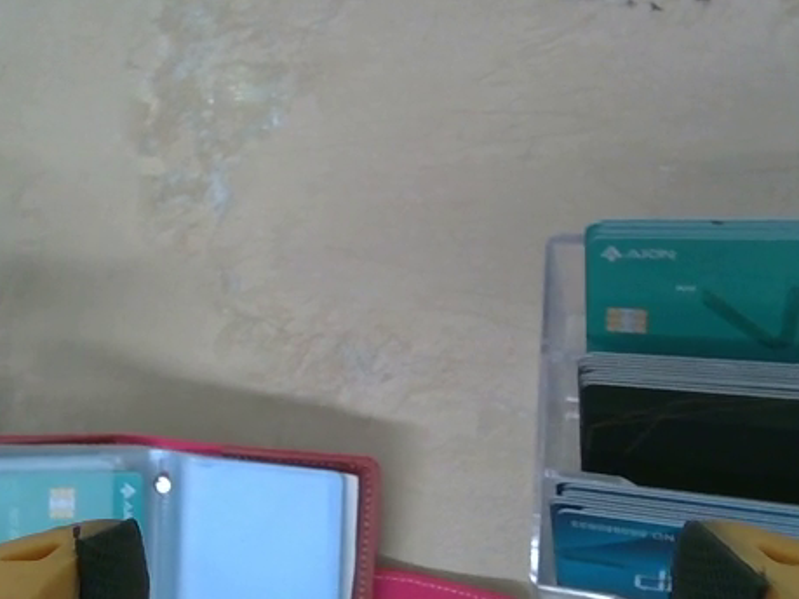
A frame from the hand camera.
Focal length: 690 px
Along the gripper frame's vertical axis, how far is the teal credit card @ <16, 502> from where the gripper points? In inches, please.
3.7 in down

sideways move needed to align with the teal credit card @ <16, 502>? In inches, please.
5.3 in to the left

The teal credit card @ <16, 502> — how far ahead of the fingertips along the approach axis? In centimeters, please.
approximately 10.8 cm

